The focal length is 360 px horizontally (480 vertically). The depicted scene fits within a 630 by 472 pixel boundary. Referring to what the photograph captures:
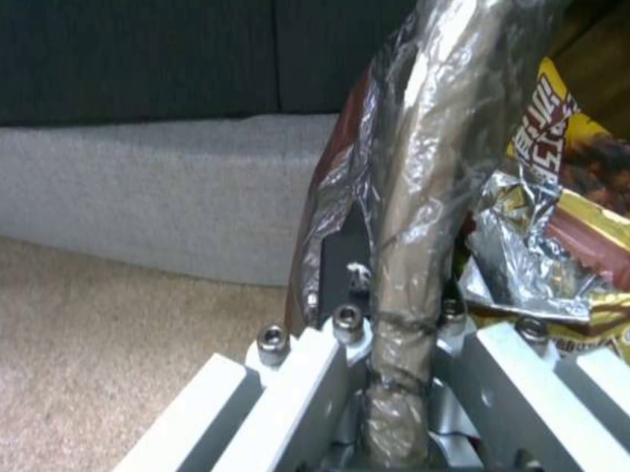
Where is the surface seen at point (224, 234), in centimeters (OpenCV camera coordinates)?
(-9.9, -0.2, 40.5)

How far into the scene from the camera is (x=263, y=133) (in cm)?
34.1

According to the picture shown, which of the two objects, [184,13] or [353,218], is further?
[184,13]

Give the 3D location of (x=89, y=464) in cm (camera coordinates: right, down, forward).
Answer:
(-22.7, 17.3, 37.0)

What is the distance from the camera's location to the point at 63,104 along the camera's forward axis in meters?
0.32

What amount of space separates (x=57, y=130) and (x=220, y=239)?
0.551 ft

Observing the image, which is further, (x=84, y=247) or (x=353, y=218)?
(x=84, y=247)

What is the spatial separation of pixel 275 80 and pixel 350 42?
0.07 m

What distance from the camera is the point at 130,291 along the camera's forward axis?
46.3cm

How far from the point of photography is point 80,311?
447 millimetres

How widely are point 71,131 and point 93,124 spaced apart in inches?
0.86

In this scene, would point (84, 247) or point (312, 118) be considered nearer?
point (312, 118)

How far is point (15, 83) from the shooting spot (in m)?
0.30

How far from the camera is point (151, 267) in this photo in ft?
1.55

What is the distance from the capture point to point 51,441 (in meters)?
0.38

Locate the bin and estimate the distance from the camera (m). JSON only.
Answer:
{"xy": [171, 190], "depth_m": 0.366}

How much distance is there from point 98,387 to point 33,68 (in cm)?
25.3

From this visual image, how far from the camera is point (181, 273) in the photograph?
1.544ft
